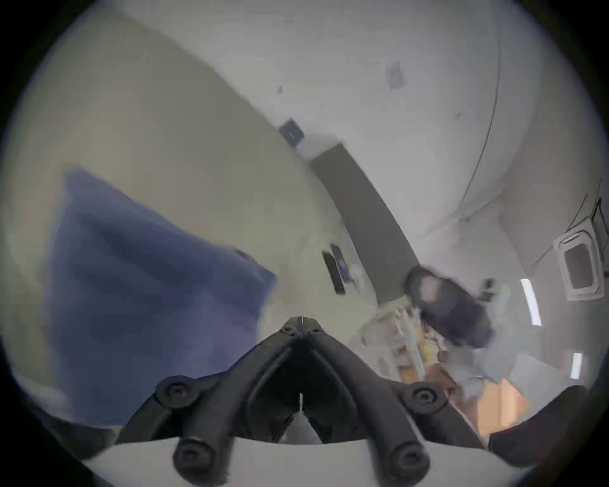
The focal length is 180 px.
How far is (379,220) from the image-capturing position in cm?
92.7

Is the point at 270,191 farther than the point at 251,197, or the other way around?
the point at 270,191

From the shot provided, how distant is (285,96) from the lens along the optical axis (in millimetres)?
867

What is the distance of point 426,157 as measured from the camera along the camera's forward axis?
5.559ft

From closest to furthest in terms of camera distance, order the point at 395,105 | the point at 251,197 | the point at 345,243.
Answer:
the point at 251,197
the point at 345,243
the point at 395,105

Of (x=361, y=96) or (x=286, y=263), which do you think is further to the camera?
(x=361, y=96)

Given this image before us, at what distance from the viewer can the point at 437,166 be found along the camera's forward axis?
6.250 feet

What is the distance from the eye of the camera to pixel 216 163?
0.312 meters

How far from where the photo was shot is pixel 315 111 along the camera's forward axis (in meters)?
1.018

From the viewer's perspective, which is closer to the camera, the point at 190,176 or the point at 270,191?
the point at 190,176

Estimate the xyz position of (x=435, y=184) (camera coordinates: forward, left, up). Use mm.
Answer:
(2331, -2130, 972)

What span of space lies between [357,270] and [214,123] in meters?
0.791

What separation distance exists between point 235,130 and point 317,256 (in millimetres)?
474

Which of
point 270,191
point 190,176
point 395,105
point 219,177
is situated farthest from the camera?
point 395,105

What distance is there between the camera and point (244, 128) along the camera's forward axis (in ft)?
1.799

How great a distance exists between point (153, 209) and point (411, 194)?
2.907 m

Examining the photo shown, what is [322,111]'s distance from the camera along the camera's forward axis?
3.368ft

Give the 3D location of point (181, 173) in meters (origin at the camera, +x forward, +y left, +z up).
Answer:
(0.219, 0.188, 0.107)

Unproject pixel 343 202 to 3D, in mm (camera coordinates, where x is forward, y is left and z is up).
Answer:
(1056, -235, 251)

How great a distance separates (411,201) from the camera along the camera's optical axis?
251.8cm

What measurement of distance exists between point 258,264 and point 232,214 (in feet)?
0.325

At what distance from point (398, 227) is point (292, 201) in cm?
60.4

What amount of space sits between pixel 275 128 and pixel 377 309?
1267 mm
